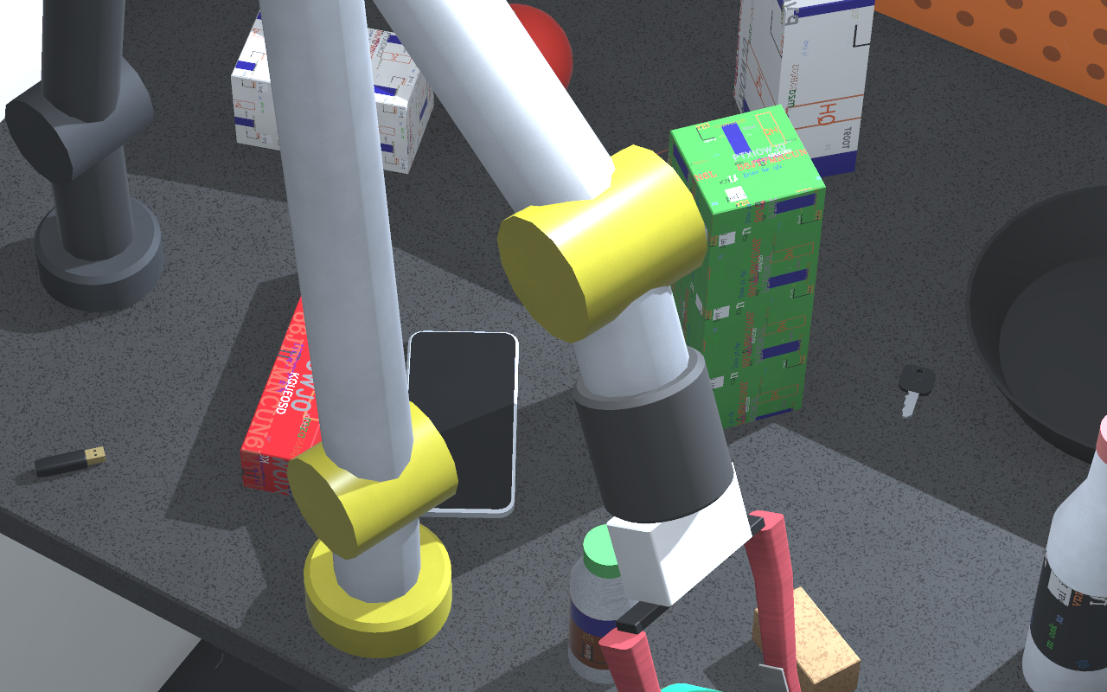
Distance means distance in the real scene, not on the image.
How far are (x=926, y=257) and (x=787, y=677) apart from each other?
0.565m

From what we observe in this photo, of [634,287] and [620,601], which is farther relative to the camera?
[620,601]

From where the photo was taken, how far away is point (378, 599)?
6.264 feet

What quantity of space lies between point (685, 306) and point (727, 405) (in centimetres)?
7.8

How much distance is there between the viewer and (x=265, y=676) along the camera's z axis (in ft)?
9.455

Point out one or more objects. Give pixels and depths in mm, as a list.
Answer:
- box (751, 259): 1926 mm
- phone (470, 413): 2043 mm

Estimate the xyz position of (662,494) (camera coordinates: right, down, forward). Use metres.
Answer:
(0.053, 0.072, 1.539)

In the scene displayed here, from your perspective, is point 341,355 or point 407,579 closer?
point 341,355

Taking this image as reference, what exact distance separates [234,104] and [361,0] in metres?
0.597

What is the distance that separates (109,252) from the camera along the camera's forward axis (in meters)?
2.087

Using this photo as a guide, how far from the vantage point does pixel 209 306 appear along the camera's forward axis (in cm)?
211.1

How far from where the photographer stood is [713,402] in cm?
154.9

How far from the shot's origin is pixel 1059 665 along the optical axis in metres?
1.880

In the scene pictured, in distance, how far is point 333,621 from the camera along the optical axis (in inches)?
75.07

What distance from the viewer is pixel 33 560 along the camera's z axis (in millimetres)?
2544

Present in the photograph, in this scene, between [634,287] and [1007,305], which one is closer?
[634,287]

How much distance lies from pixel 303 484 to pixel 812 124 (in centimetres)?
50.0

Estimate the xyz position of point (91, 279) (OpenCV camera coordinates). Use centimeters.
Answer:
(-30.5, -4.4, 208.1)
